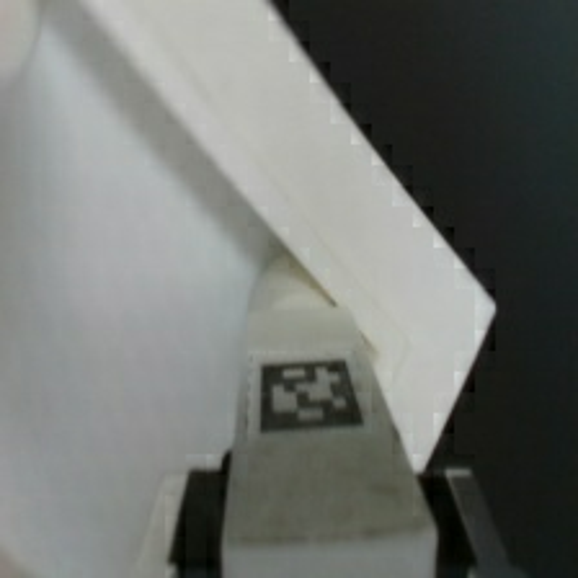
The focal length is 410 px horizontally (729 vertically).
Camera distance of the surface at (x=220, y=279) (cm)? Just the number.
14.8
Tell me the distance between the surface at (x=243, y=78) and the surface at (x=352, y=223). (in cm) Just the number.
3.8
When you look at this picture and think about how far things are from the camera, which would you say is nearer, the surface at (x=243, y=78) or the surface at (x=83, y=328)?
surface at (x=243, y=78)
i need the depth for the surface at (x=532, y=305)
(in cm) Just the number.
16.1
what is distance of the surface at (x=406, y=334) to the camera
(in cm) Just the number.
12.6
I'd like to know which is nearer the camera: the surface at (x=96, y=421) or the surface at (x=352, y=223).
surface at (x=352, y=223)
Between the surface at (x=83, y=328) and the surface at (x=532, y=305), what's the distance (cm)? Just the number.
17.0
